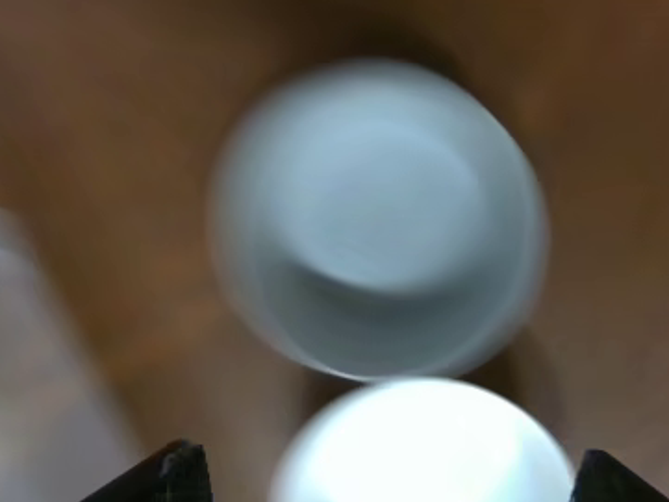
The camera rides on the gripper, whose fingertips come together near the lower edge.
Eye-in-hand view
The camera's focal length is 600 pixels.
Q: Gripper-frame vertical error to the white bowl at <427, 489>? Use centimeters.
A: down by 13.4
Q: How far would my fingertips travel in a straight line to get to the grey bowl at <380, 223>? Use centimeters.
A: 18.7
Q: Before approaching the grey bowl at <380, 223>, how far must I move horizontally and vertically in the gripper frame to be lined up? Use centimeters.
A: left by 0.3, down by 2.0
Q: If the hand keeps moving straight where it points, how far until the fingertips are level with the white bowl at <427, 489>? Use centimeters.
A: 13.9
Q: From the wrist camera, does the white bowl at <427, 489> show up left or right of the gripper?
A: right
